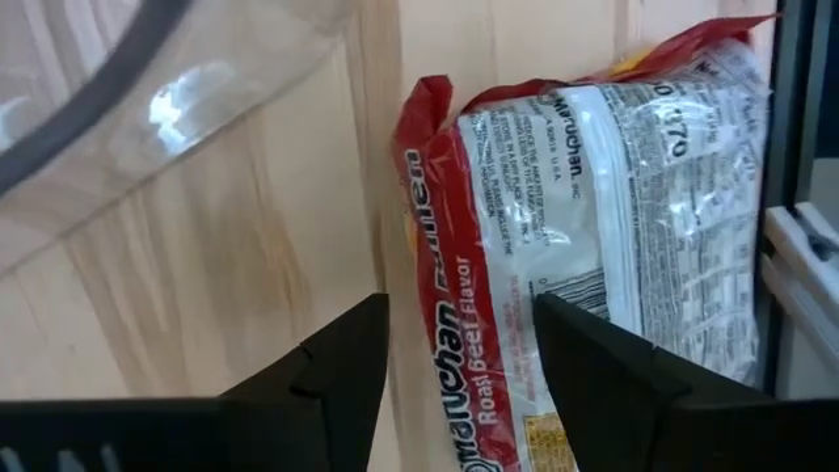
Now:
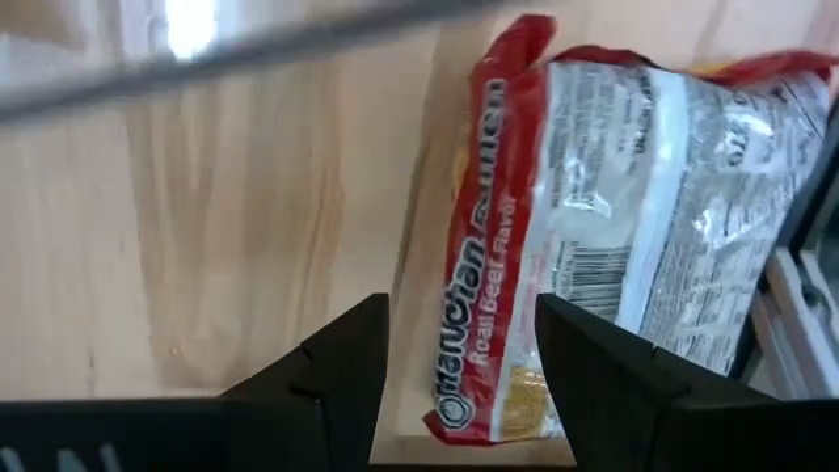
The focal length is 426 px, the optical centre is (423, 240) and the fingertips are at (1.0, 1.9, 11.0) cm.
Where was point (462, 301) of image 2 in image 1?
[451, 366]
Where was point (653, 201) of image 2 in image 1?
[608, 215]
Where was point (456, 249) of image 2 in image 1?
[432, 315]
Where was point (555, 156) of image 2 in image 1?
[492, 205]
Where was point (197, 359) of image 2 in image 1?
out of view
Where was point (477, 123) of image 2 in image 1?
[410, 194]
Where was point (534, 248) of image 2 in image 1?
[502, 298]
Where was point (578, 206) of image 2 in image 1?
[534, 244]
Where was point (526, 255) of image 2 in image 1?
[497, 307]
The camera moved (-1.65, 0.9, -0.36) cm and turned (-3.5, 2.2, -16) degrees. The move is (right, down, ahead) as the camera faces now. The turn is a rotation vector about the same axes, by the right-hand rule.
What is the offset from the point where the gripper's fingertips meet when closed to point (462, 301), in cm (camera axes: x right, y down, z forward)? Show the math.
In image 1: (451, 366)
Lens distortion: small
Without the rotation = (451, 366) rotated by (3.5, -2.2, 16) degrees = (403, 339)
Shift in x = 403 - 462 = -59 px
Pixels from centre = 403 - 423 = -20 px
Depth = (focal length * move right - pixels from centre * move ahead) / shift = (426 * (-1.65) - (-20) * (-0.36)) / (-59) = (-702.9 - 7.2) / (-59) = -710.1 / (-59) = 12.0 cm
Right of the camera = (x - centre x) * depth / focal length = (462 - 423) * 12.0 / 426 = 1.1 cm
Down from the camera = (y - centre y) * depth / focal length = (301 - 240) * 12.0 / 426 = 1.7 cm
From the fingertips = (right, down, depth) - fingertips = (1.1, 1.7, 12.0) - (1.0, 1.9, 11.0) = (0.1, -0.2, 1.0) cm
Between the fingers? maybe
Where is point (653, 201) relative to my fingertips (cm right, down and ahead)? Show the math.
In image 1: (608, 215)
Lens distortion: small
Without the rotation = (608, 215) rotated by (3.5, -2.2, 16) degrees = (593, 239)
Shift in x = 593 - 653 = -60 px
Pixels from centre = 593 - 423 = 170 px
Depth = (focal length * move right - pixels from centre * move ahead) / shift = (426 * (-1.65) - 170 * (-0.36)) / (-60) = (-702.9 - (-61.2)) / (-60) = -641.7 / (-60) = 10.7 cm
Right of the camera = (x - centre x) * depth / focal length = (653 - 423) * 10.7 / 426 = 5.8 cm
Down from the camera = (y - centre y) * depth / focal length = (201 - 240) * 10.7 / 426 = -1.0 cm
From the fingertips = (right, down, depth) - fingertips = (5.8, -1.0, 10.7) - (1.0, 1.9, 11.0) = (4.8, -2.9, -0.3) cm
Between the fingers? no
